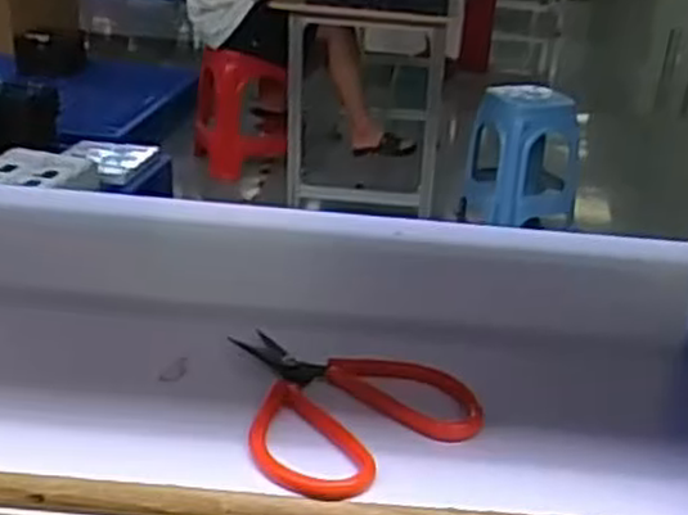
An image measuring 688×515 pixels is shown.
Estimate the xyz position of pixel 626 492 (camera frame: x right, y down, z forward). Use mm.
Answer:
(178, 148, 560)

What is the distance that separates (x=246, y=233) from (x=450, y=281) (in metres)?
0.158

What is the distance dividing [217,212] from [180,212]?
0.028 m

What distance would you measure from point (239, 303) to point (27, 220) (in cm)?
15.8

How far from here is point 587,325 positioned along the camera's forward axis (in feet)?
1.904

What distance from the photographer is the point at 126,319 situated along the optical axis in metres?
0.702

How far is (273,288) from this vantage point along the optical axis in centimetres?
70.6

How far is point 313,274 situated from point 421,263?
8.6cm

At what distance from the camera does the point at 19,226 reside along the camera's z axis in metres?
0.671

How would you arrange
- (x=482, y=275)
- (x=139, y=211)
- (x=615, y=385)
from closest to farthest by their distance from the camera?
(x=615, y=385) → (x=482, y=275) → (x=139, y=211)

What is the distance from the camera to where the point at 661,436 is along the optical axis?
0.536 m

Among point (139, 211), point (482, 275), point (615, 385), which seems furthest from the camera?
point (139, 211)

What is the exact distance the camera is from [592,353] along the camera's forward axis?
0.580m

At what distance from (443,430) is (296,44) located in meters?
2.489

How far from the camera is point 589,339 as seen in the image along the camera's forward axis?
0.581 metres

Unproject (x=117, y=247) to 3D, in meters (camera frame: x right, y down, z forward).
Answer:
(-0.163, -0.007, 0.696)

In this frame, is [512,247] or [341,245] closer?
[512,247]

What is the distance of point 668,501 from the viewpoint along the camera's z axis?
53.1 centimetres

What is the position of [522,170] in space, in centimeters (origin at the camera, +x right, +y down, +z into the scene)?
(56.4, -27.5, 289.2)

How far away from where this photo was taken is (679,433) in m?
0.524

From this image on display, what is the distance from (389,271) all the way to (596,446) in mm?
194

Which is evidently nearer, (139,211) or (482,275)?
(482,275)

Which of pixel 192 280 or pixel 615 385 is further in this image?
pixel 192 280
